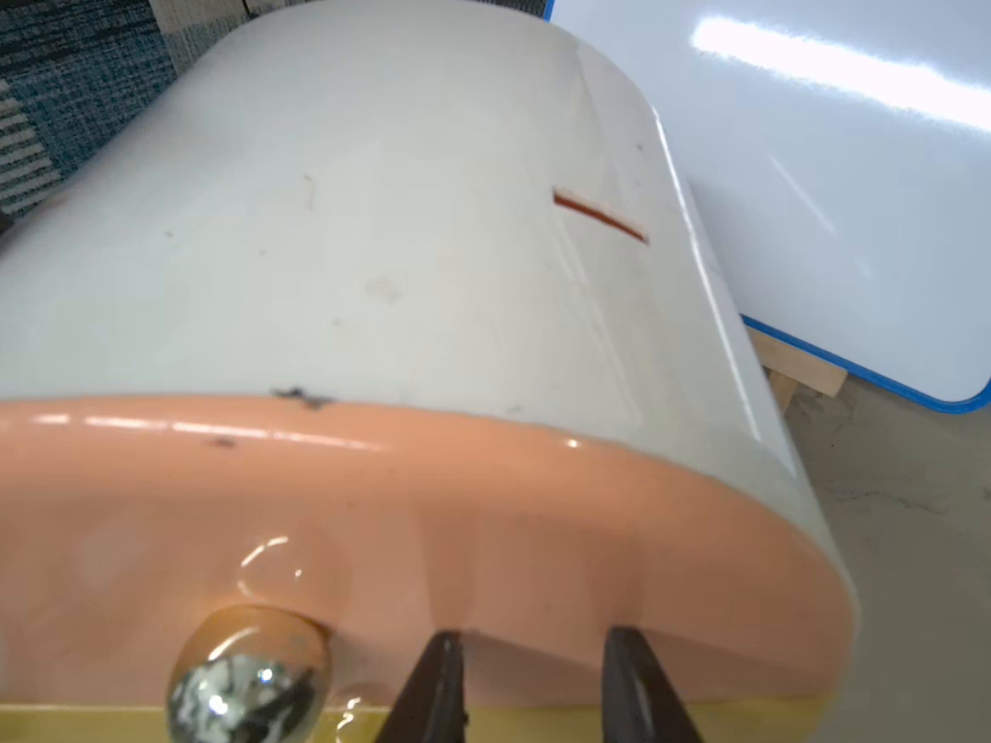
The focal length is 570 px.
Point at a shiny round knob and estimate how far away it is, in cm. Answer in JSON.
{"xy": [251, 669], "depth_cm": 8.8}
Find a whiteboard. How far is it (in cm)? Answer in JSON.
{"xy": [909, 45], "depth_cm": 27.2}
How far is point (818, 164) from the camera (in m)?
0.30
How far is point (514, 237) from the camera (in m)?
0.11
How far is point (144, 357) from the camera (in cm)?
7.7
